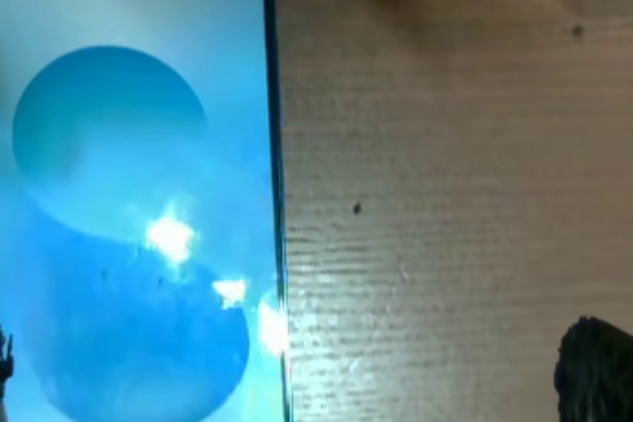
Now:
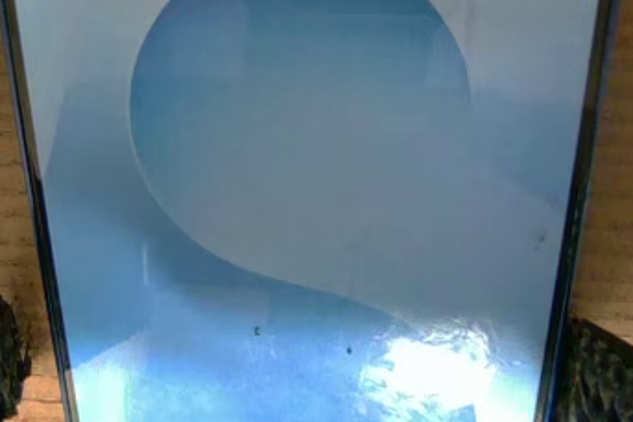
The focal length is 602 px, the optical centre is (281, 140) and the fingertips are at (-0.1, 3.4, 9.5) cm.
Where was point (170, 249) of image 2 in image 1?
[47, 226]
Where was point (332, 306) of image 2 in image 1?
[147, 255]
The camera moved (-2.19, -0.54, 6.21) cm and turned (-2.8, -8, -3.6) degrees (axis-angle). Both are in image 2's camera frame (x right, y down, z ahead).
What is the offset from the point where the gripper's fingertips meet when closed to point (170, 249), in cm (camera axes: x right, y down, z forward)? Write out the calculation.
In image 1: (47, 226)
Lens distortion: small
Corrected for the turn = (47, 226) rotated by (2.8, 8, 3.6) degrees = (137, 182)
Shift in y = 182 - 249 = -67 px
Pixels from centre = 182 - 140 = 42 px
Depth = (focal length * move down - pixels from centre * move ahead) / shift = (602 * (-0.54) - 42 * 6.21) / (-67) = (-325.08 - 260.82) / (-67) = -585.9 / (-67) = 8.7 cm
Right of the camera = (x - centre x) * depth / focal length = (170 - 281) * 8.7 / 602 = -1.6 cm
Down from the camera = (y - centre y) * depth / focal length = (249 - 140) * 8.7 / 602 = 1.6 cm
From the fingertips = (right, down, depth) - fingertips = (-1.6, 1.6, 8.7) - (-0.1, 3.4, 9.5) = (-1.5, -1.8, -0.8) cm
Between the fingers? no
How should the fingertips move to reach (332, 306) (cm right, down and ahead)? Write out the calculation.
In image 1: (147, 255)
Lens distortion: small
Corrected for the turn = (147, 255) rotated by (2.8, 8, 3.6) degrees = (228, 217)
Shift in x = 228 - 332 = -104 px
Pixels from centre = 228 - 281 = -53 px
Depth = (focal length * move right - pixels from centre * move ahead) / shift = (602 * (-2.19) - (-53) * 6.21) / (-104) = (-1318.38 - (-329.13)) / (-104) = -989.25 / (-104) = 9.5 cm
Right of the camera = (x - centre x) * depth / focal length = (332 - 281) * 9.5 / 602 = 0.8 cm
Down from the camera = (y - centre y) * depth / focal length = (306 - 140) * 9.5 / 602 = 2.6 cm
From the fingertips = (right, down, depth) - fingertips = (0.8, 2.6, 9.5) - (-0.1, 3.4, 9.5) = (0.9, -0.8, 0.0) cm
Between the fingers? yes
